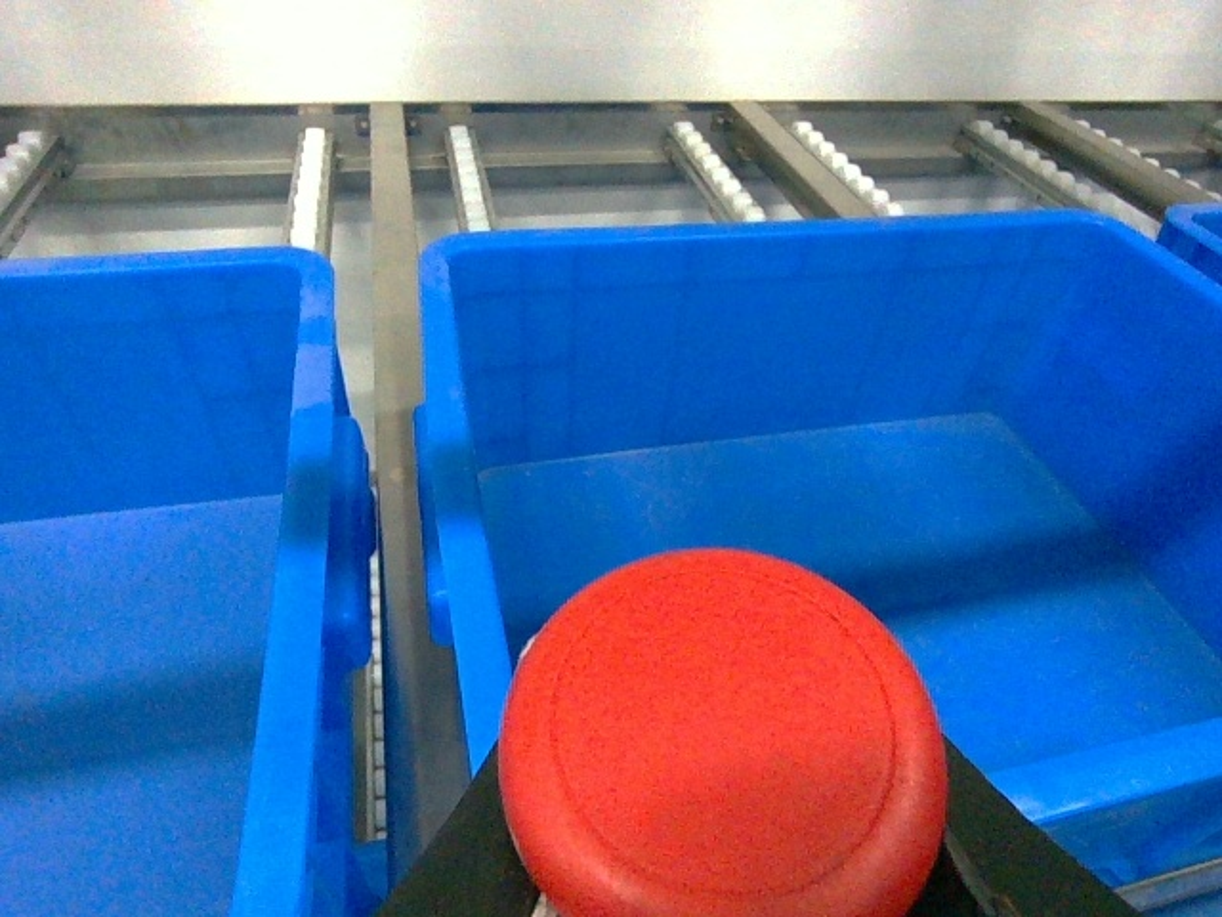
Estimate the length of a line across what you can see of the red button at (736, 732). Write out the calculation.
True size ≈ 3.8 cm
Edges: (501, 732), (942, 732)
Size in pixels = 942 - 501 = 441 px
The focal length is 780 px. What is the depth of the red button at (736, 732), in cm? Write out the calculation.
Distance = focal length * true size / size in pixels = 780 * 3.8 / 441 = 6.7 cm
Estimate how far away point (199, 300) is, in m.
0.363
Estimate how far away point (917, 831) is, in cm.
6.1
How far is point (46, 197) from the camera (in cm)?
81.8
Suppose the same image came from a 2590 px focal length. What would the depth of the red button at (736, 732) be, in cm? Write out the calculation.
Distance = focal length * true size / size in pixels = 2590 * 3.8 / 441 = 22.3 cm
